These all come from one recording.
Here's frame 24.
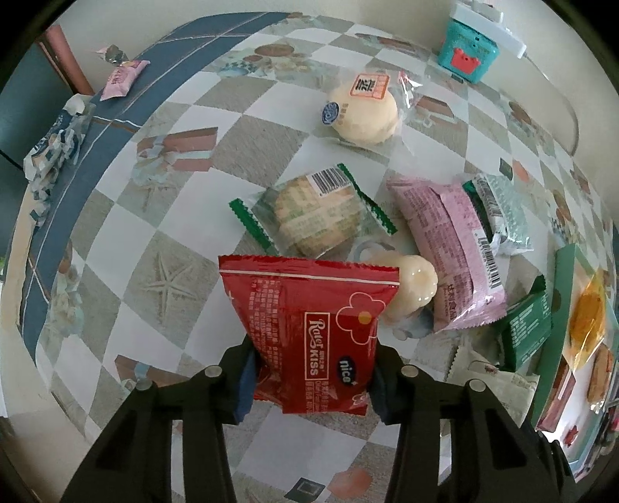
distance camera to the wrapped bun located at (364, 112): 136mm
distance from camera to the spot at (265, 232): 140mm
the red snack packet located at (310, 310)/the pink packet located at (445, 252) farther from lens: the pink packet
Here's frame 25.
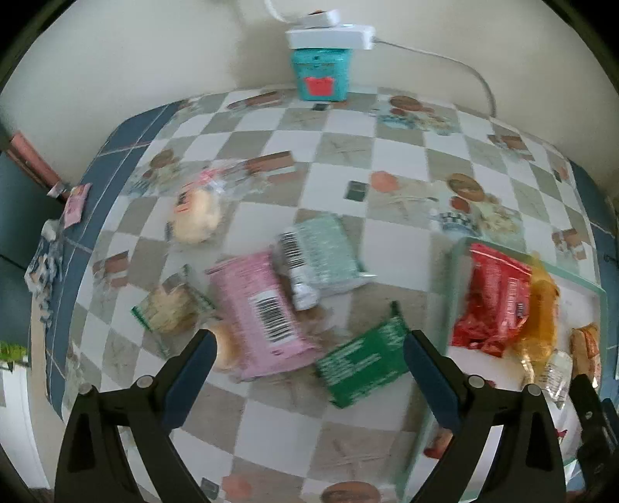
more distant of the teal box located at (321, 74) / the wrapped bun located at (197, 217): the teal box
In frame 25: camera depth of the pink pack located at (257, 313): 165mm
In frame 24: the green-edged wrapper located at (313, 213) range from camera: 133mm
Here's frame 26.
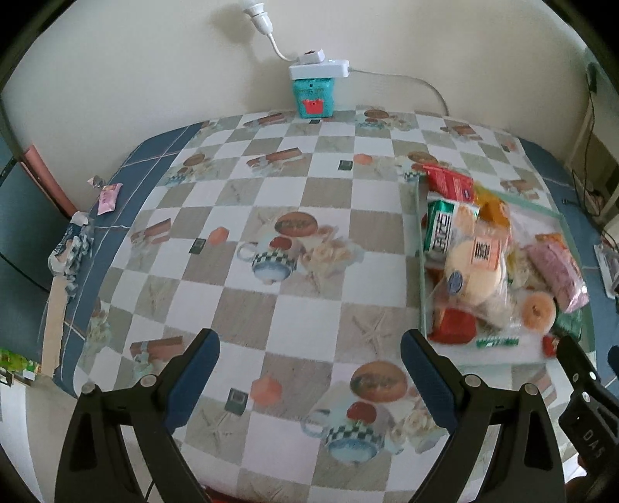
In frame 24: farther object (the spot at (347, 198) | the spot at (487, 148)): the spot at (487, 148)
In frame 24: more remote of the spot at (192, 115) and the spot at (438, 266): the spot at (192, 115)
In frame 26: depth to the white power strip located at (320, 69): 341mm
